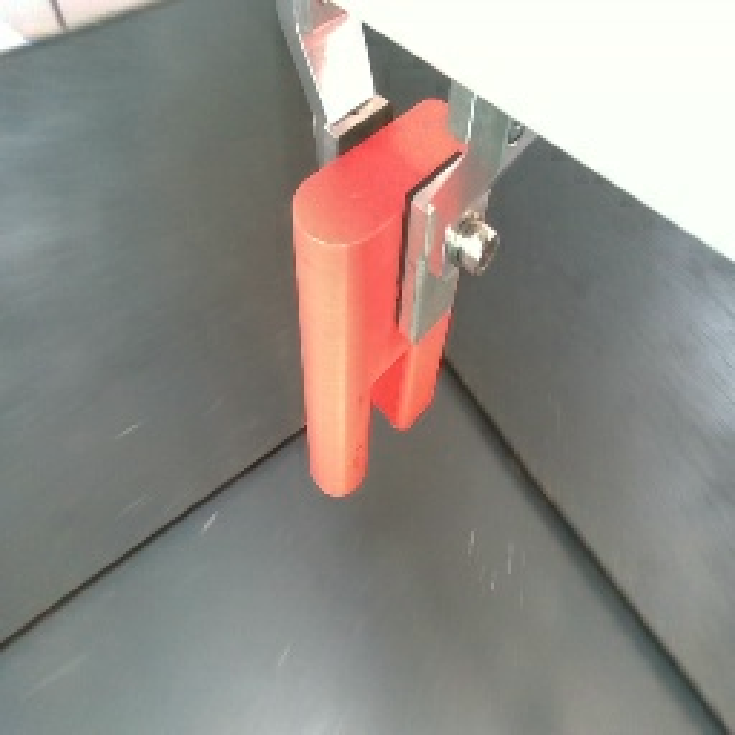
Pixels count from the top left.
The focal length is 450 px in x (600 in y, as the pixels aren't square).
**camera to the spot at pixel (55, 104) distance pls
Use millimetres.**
234 mm

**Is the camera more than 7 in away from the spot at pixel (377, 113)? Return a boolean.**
false

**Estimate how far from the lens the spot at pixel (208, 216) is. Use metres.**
0.270 m

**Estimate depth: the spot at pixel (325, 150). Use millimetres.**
134 mm

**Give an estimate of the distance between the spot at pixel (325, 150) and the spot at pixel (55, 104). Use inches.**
7.4 in

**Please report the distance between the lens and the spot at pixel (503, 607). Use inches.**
10.3 in

